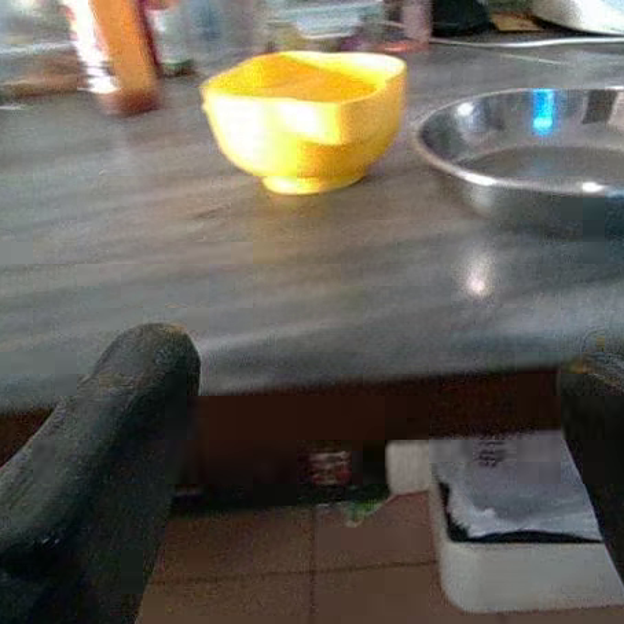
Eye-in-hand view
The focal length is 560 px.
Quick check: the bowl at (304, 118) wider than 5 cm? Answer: yes
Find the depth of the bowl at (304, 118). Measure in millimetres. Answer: 248
